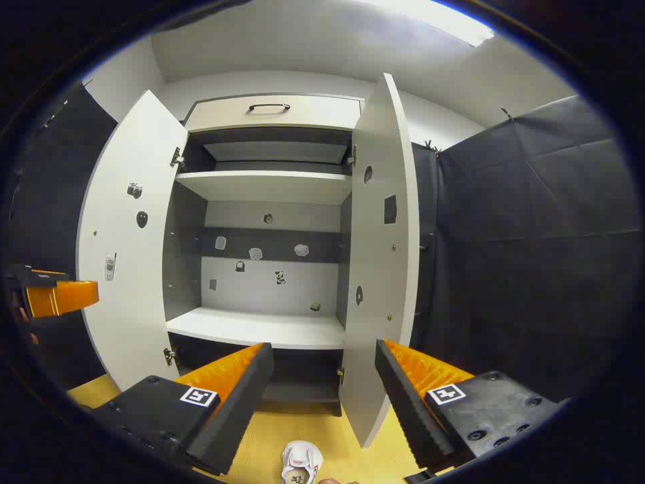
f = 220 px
What's the camera's distance to point (474, 308)? Tell me briefly.
Approximately 73.3 cm.
What's the depth to the cabinet @ (261, 327)? Answer in a sentence.
It's 51.8 cm away.
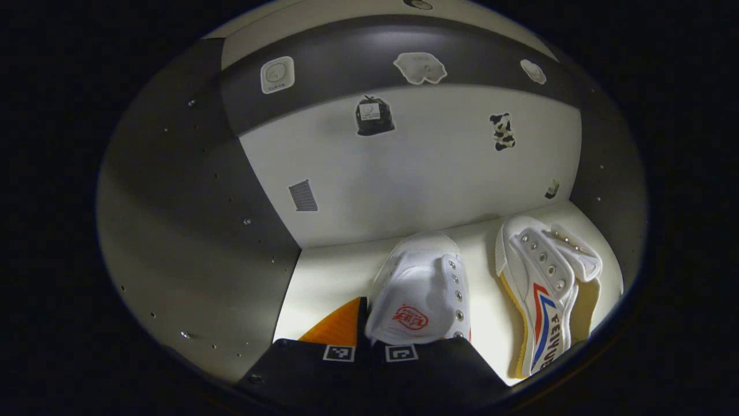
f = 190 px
What's the camera's distance to the white shelf @ (329, 271)? Tell me briefly.
Approximately 20.9 cm.
What's the depth to the white canvas shoe @ (418, 294)? Answer in a sentence.
It's 10.5 cm away.
